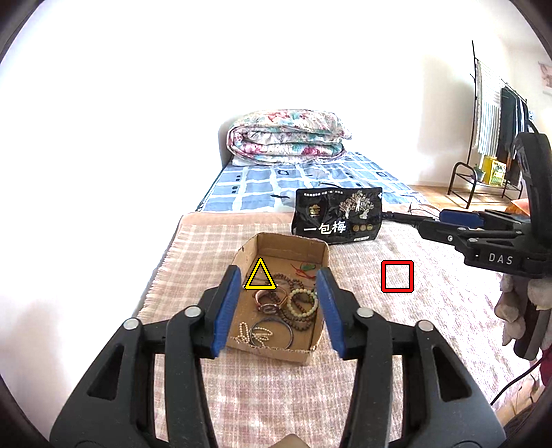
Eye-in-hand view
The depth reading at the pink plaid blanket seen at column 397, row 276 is 423 mm.
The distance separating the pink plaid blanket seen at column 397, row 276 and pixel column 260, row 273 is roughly 317 mm.
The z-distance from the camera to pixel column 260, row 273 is 445 mm.
